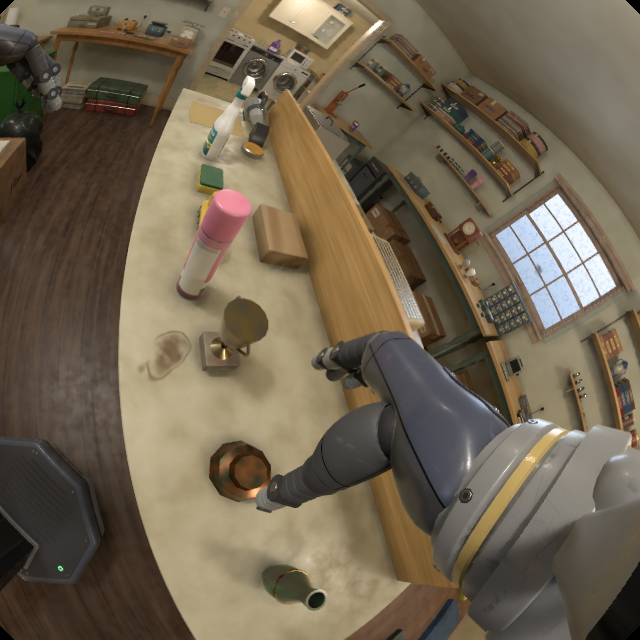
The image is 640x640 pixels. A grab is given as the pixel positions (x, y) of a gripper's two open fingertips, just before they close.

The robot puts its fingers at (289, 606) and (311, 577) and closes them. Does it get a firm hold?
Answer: Yes

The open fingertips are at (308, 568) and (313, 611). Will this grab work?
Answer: Yes

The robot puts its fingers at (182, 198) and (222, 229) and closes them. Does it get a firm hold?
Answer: No

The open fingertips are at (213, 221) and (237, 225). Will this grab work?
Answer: No

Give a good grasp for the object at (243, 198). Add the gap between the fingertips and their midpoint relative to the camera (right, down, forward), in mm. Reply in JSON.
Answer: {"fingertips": [[201, 206], [247, 230]], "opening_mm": 74, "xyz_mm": [-130, -139, 329]}

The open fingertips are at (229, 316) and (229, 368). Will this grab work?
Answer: No

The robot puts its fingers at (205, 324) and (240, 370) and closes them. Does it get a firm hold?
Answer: No

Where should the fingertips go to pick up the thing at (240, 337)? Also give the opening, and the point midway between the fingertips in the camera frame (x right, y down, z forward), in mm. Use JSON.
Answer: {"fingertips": [[215, 308], [260, 349]], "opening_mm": 86, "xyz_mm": [-115, 13, 363]}

